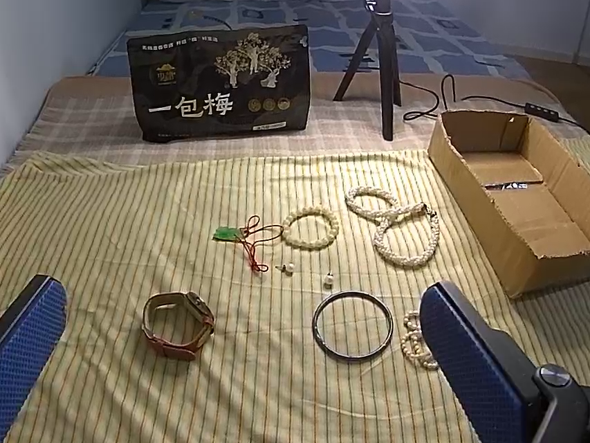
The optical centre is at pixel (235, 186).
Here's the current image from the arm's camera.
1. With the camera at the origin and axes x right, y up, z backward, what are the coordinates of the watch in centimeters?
(-5.2, -13.9, -34.3)
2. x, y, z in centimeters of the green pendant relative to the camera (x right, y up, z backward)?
(-1.3, -7.5, -42.9)
